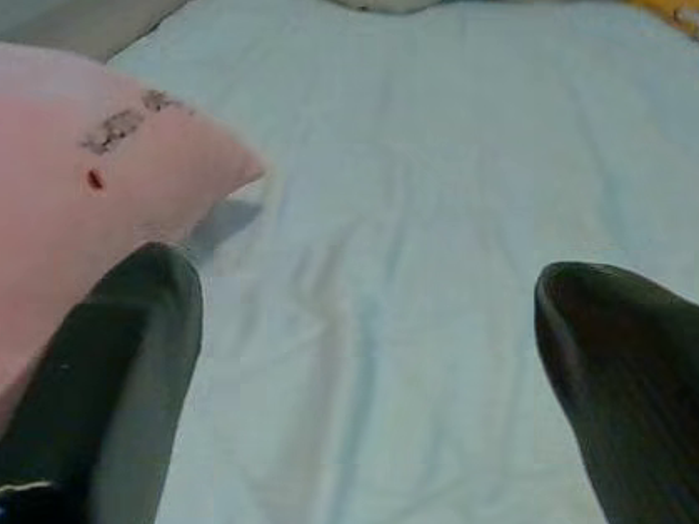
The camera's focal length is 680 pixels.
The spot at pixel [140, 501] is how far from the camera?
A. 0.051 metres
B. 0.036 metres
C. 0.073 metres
C
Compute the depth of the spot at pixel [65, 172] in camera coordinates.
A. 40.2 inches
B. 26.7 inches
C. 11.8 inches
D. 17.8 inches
C
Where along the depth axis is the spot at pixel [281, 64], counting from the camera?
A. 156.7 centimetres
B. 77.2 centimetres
B
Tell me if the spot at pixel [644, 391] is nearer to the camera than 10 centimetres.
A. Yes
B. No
A
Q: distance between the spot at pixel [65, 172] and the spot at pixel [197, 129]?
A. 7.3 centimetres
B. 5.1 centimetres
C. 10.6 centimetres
C
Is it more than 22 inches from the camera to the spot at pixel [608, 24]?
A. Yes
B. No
A
